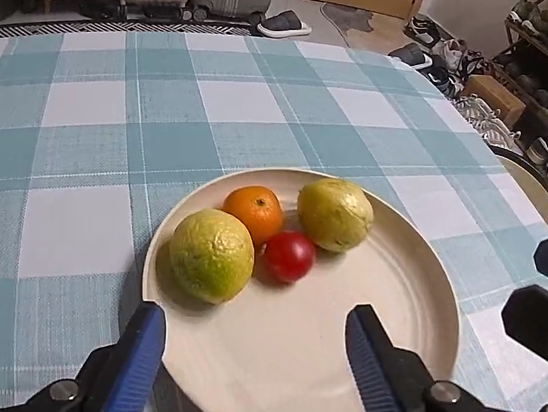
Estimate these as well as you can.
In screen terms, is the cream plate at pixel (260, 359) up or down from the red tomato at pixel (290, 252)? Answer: down
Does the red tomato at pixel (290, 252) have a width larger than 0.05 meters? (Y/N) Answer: N
